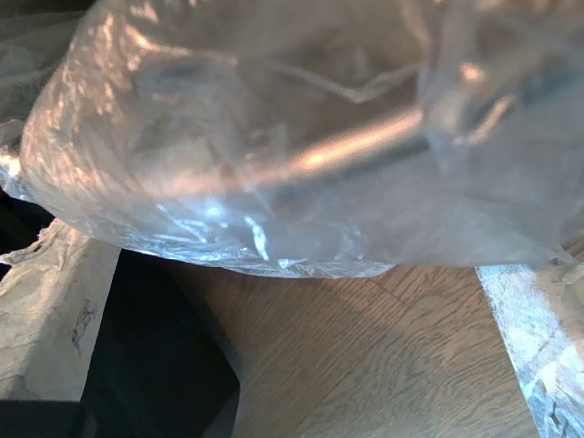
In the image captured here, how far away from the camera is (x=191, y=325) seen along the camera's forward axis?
47.1 centimetres

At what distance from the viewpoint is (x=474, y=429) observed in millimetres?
423

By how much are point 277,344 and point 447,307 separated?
0.651 ft

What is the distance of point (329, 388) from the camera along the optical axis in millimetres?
490

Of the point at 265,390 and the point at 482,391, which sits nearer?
the point at 482,391

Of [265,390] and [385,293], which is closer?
[385,293]

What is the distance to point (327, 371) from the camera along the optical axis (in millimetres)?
482

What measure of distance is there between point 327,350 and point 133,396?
8.18 inches

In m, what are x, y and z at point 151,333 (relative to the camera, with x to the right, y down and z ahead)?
(-0.133, 0.108, 0.401)

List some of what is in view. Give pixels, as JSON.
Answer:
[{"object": "film", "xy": [298, 144]}]

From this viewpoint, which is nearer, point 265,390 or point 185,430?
point 185,430

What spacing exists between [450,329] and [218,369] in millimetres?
248

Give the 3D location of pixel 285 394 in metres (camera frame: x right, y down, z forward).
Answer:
(-0.009, 0.211, 0.526)

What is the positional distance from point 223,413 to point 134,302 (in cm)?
16.9

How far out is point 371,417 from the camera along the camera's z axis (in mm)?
477

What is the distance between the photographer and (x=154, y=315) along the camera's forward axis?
16.60 inches

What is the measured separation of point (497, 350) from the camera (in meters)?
0.384

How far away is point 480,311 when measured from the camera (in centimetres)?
37.7
